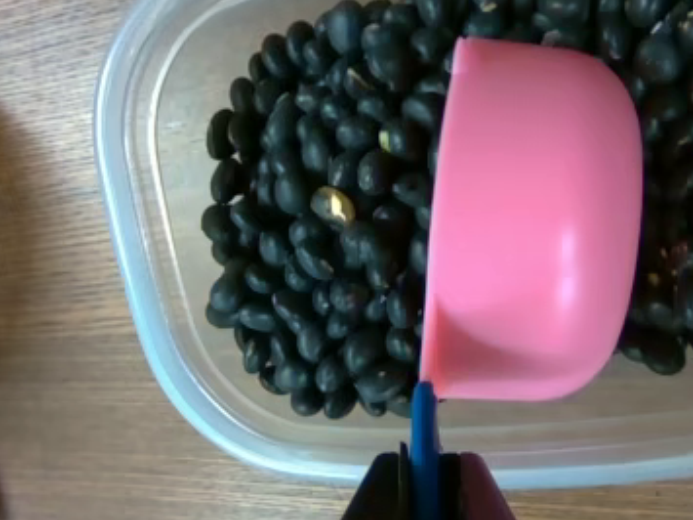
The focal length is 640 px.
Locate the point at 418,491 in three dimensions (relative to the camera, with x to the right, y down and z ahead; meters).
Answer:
(0.010, 0.030, 0.082)

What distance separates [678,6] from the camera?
0.118 m

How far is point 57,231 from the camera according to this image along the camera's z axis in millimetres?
257

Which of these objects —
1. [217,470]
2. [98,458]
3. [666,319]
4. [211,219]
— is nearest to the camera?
[666,319]

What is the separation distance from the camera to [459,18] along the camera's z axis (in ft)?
0.449

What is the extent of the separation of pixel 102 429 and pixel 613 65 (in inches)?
9.27

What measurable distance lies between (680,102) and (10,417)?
284 mm

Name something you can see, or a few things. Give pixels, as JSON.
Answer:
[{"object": "pink scoop", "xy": [533, 223]}]

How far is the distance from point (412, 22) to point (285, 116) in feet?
0.118

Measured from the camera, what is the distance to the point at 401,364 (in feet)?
0.472

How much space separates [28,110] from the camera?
0.250 meters

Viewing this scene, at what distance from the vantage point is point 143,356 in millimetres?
253

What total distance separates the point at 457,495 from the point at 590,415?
0.130 meters

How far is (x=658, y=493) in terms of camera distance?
0.612 feet

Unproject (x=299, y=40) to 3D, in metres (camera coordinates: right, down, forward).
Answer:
(-0.010, -0.051, 0.148)

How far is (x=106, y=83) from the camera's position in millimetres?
222

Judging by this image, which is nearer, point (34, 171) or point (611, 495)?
point (611, 495)

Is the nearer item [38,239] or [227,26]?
[227,26]
